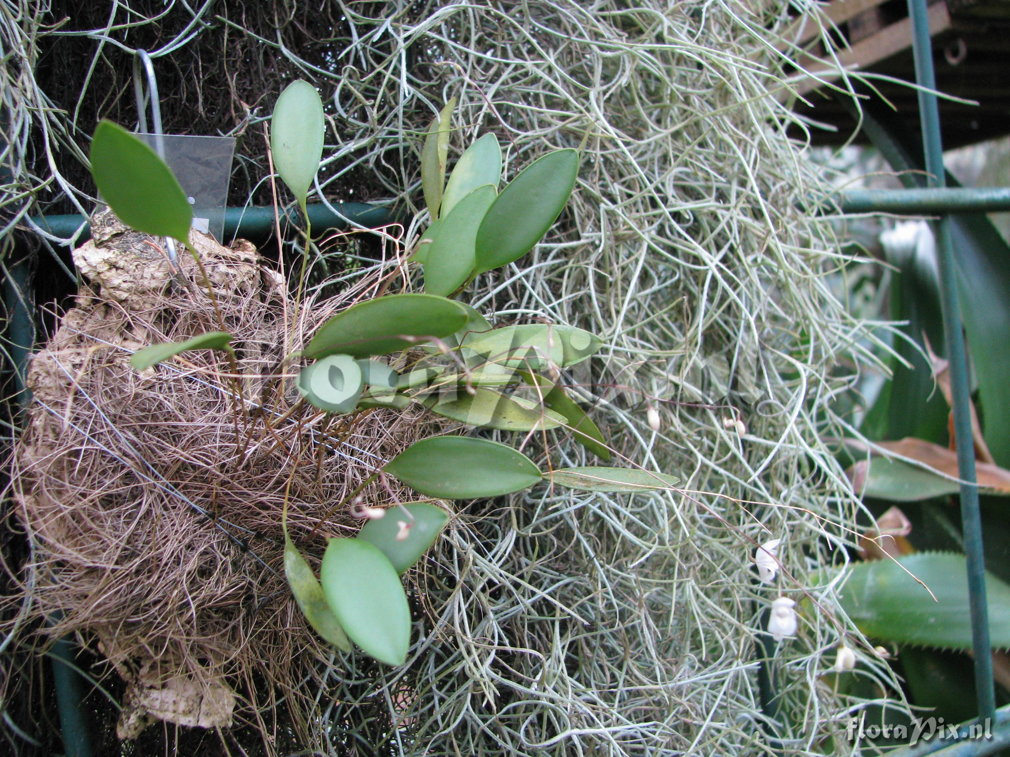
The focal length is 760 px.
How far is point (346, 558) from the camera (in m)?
0.18
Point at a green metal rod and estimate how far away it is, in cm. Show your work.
Location: (252, 221)
Endpoints: (37, 224), (392, 215)
Size in pixels = √((392 − 37)² + (224 − 215)²) = 355 px
Real size ≈ 12.5 cm
Depth = focal length × real size ÷ size in pixels = 760 × 12.5 ÷ 355 = 26.8 cm
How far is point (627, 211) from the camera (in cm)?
31.1
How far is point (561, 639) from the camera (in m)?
0.28
